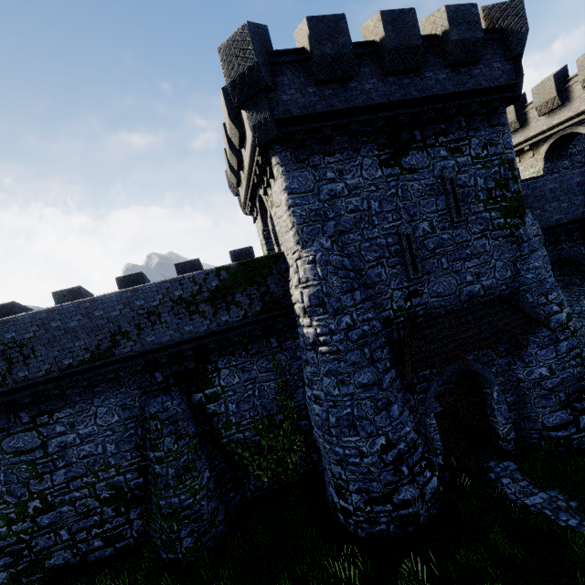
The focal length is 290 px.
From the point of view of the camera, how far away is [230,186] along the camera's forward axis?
1928 centimetres

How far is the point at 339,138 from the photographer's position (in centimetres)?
1037

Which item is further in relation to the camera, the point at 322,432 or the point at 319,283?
the point at 322,432

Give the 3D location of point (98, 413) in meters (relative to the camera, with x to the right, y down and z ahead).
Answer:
(-7.83, 4.88, 11.80)

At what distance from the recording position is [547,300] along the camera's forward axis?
38.7ft

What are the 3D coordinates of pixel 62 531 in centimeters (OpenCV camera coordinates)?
(-914, 950, 1162)

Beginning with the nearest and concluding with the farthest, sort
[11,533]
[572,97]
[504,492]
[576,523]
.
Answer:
[576,523], [504,492], [11,533], [572,97]

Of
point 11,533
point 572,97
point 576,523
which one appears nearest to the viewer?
point 576,523

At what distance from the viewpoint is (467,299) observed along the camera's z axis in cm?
1157

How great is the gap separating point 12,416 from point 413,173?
17.8 m

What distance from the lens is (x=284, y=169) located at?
10062 mm

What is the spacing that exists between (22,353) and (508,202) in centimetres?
1968

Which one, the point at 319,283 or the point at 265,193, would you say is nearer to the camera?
the point at 319,283

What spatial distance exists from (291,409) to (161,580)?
7229 millimetres

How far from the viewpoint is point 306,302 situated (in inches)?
393

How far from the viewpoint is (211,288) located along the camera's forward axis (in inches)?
476

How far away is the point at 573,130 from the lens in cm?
1798

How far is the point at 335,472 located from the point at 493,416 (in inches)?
281

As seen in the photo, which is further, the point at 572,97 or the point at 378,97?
the point at 572,97

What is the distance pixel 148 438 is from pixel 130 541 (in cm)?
470

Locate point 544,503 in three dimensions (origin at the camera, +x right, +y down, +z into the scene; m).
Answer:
(8.31, 6.95, 9.65)

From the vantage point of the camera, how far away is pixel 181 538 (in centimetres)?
1055

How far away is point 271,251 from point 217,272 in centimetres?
487
